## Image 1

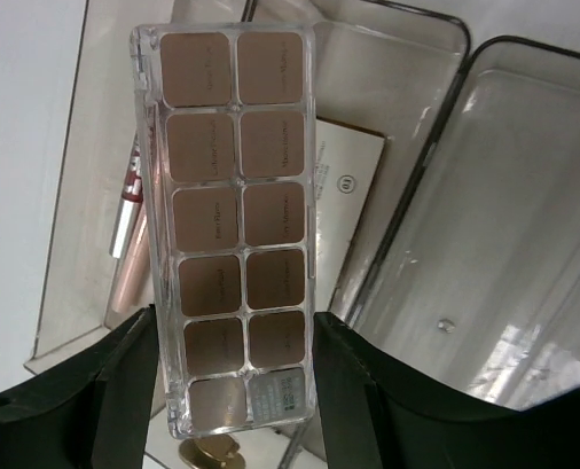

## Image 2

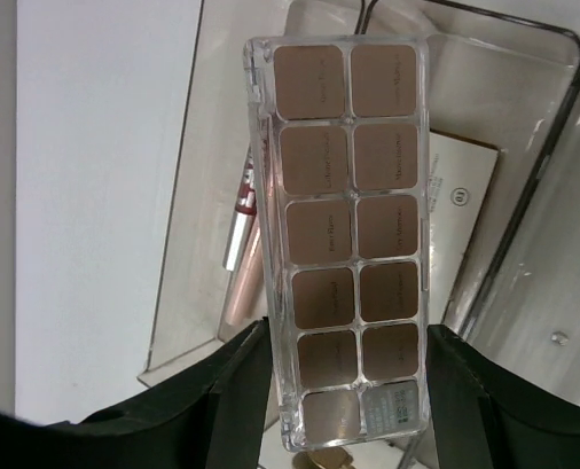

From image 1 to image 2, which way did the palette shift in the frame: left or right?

Right

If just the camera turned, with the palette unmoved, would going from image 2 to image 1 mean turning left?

No

